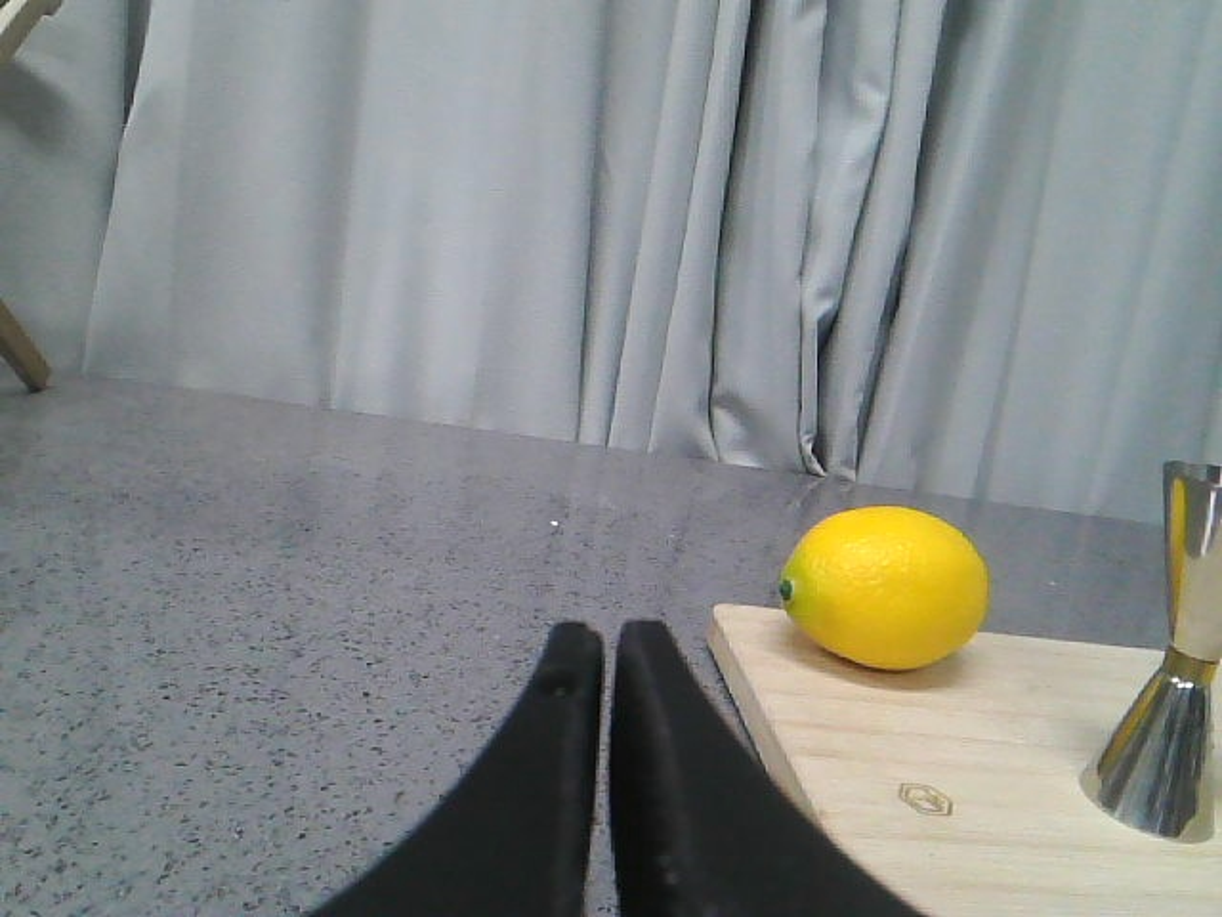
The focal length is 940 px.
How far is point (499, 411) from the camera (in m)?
0.747
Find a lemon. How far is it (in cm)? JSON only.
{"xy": [884, 583], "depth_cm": 36.2}
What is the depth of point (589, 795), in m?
0.082
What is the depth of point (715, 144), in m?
0.693
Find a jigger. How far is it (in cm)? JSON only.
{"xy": [1152, 774], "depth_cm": 30.8}
